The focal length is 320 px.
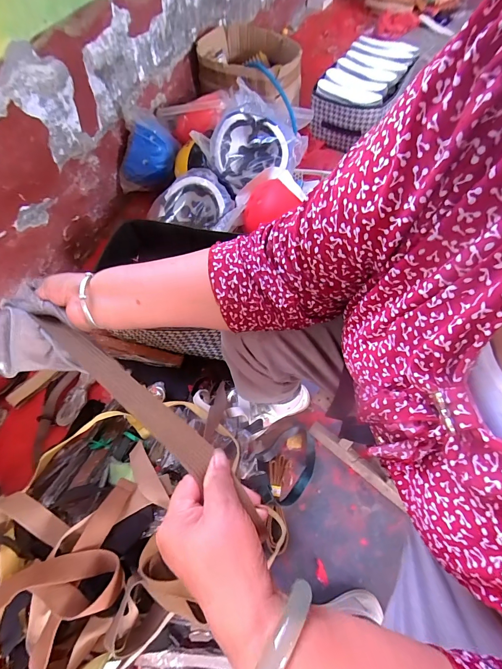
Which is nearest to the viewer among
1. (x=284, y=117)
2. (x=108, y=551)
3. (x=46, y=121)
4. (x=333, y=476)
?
(x=108, y=551)

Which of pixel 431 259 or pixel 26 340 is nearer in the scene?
pixel 431 259

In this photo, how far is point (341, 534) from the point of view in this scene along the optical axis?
27.54 inches

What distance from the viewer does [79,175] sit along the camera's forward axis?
3.177ft

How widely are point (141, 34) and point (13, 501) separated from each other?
1307 mm

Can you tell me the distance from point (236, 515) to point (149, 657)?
60.2 cm

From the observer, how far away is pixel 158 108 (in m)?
1.13

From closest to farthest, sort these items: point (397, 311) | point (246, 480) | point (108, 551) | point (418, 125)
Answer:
point (418, 125), point (397, 311), point (108, 551), point (246, 480)

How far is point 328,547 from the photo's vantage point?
2.259 ft

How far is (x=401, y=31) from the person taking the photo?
5.765 feet

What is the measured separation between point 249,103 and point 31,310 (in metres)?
0.90

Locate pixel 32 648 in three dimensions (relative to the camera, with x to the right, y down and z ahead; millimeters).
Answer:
(-350, 503, 514)

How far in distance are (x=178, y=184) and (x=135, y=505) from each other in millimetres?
862

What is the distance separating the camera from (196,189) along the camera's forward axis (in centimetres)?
99.7

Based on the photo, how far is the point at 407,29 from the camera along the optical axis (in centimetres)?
175.1

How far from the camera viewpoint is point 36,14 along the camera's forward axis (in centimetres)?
73.3

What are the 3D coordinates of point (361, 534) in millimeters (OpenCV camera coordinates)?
(240, 433, 696)

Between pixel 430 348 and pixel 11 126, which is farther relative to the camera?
pixel 11 126

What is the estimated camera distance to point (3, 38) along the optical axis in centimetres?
69.4

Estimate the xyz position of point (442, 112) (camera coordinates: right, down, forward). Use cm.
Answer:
(10.2, -11.9, 17.2)

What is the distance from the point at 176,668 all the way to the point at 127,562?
0.22 metres

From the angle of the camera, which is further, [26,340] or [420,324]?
[26,340]

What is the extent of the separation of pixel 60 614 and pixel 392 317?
635 mm
